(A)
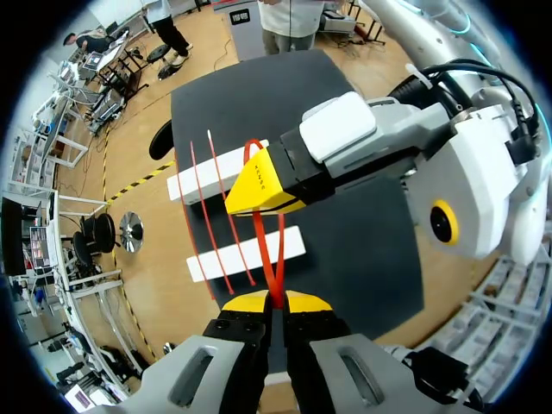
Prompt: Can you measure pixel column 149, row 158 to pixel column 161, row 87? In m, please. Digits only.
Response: 0.95

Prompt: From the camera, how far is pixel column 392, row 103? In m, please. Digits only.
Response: 0.07

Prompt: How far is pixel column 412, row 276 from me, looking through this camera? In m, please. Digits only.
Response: 0.49

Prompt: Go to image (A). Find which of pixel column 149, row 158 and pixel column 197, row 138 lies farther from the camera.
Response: pixel column 149, row 158

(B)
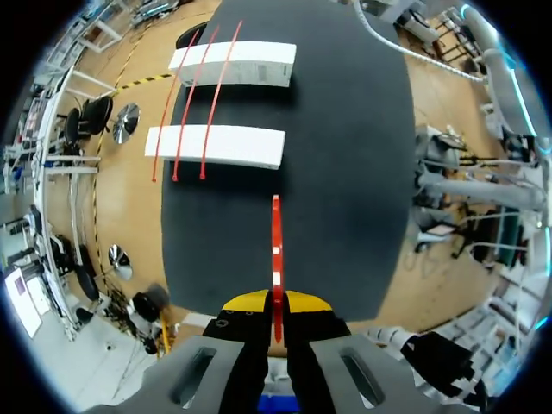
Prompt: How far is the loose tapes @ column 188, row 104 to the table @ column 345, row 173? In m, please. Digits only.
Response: 0.38

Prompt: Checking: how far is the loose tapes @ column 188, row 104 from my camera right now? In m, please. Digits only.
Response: 0.27

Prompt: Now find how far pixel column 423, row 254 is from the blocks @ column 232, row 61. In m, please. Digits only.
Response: 1.90

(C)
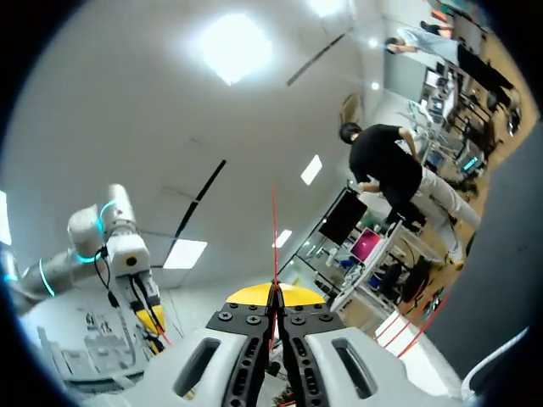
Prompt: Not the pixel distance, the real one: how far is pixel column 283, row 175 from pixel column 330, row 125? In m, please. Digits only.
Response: 1.49

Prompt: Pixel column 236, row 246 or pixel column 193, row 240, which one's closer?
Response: pixel column 193, row 240

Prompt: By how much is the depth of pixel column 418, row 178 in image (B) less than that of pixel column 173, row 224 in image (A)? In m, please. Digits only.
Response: 0.28

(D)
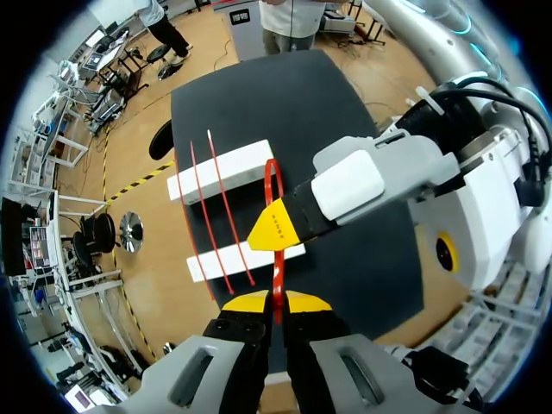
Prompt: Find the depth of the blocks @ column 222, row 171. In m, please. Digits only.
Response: 0.41

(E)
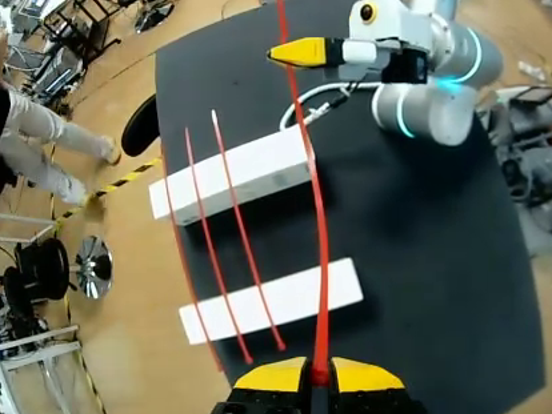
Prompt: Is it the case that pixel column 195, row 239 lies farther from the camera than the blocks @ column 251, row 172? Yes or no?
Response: Yes.

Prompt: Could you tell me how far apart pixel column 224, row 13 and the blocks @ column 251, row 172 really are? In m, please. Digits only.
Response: 1.86

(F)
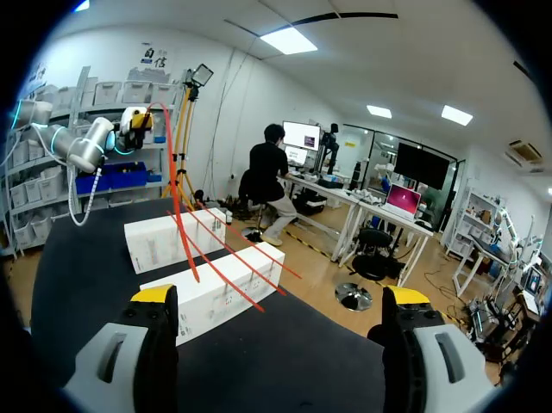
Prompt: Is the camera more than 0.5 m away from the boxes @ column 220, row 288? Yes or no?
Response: No.

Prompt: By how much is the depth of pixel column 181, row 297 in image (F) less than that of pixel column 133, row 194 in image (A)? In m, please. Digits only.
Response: 1.10

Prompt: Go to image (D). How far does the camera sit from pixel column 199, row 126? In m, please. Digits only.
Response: 0.53

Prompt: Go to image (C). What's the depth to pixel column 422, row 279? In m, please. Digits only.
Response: 0.97

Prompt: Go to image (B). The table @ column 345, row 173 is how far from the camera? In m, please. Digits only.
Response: 0.42

